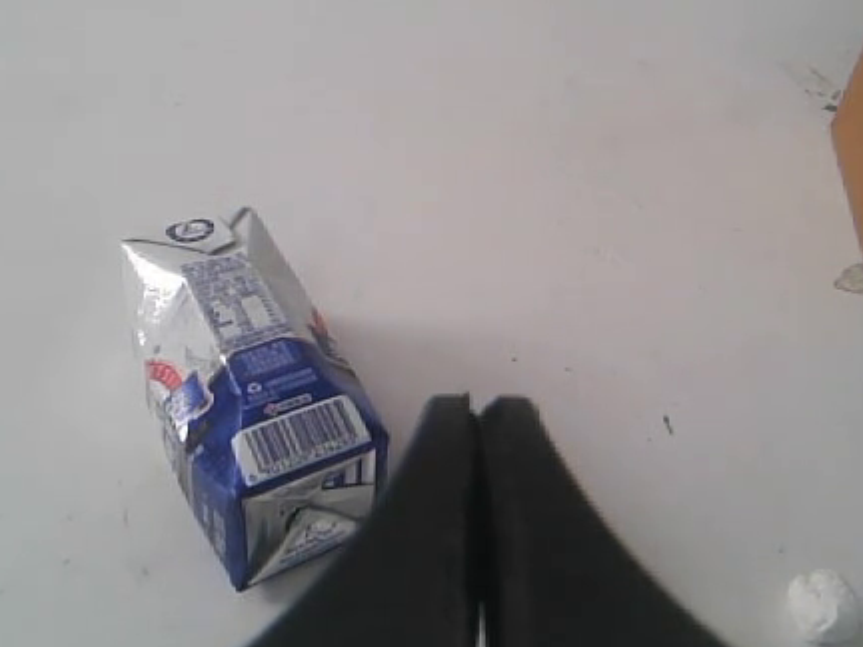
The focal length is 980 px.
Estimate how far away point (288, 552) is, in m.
0.254
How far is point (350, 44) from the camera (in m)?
0.505
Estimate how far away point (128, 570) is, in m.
0.260
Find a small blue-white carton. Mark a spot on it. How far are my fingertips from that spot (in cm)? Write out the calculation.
Where the fingertips would meet: pixel (481, 467), depth ≈ 12.0 cm
Small blue-white carton: pixel (248, 410), depth ≈ 24.7 cm
Ahead = object depth − fingertip depth = 24.7 − 12.0 = 12.7 cm
Right of the fingertips ≈ -5.7 cm
Down from the fingertips ≈ 1.9 cm
Total distance = √(ahead² + right² + down²) = √(12.7² + (-5.7)² + 1.9²) = 14.0 cm
